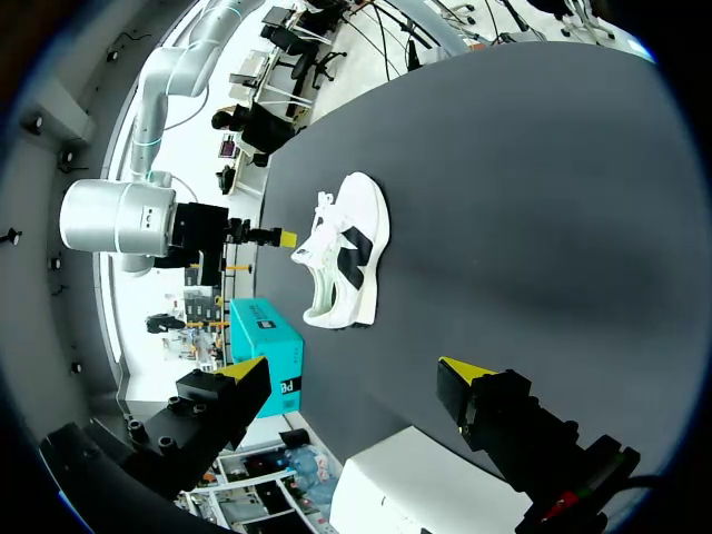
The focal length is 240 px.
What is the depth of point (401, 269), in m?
0.385
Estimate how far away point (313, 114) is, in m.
2.453
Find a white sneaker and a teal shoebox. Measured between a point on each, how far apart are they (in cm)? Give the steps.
White sneaker: at (342, 250), depth ≈ 38.2 cm
Teal shoebox: at (260, 333), depth ≈ 63.6 cm
Offset in the image plane ≈ 33.1 cm
Depth offset = 63.6 - 38.2 = 25.4 cm
Distance = √(offset in the image plane² + depth offset²) = √(33.1² + 25.4²) = 41.7 cm
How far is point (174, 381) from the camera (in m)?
2.588
